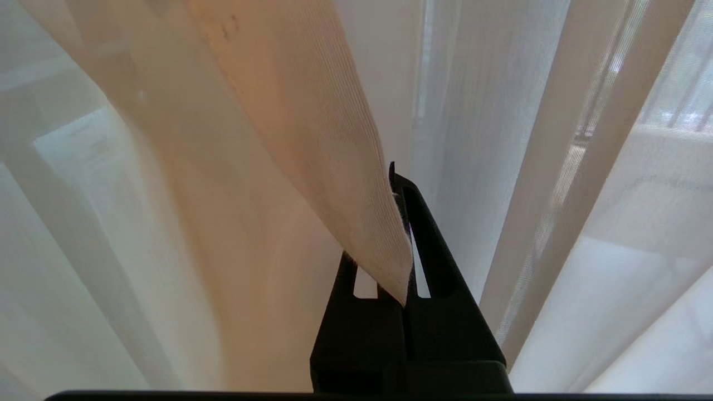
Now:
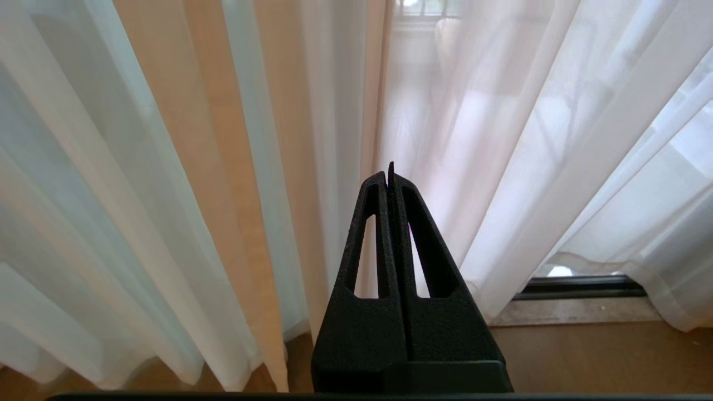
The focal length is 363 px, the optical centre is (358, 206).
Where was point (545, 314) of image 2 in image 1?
out of view
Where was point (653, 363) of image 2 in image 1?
out of view
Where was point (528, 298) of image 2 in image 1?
out of view
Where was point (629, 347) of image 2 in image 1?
out of view
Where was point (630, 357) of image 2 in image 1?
out of view
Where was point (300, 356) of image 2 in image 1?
out of view
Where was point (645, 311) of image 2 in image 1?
out of view
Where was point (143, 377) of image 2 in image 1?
out of view
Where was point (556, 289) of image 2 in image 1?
out of view
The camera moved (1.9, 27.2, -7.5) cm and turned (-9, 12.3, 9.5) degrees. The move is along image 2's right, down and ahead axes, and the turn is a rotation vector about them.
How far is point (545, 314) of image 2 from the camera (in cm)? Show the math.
Same point in image 1: out of view, so can't triangulate
Depth ≈ 113.2 cm
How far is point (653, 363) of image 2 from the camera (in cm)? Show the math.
Same point in image 1: out of view, so can't triangulate
Depth ≈ 106.4 cm
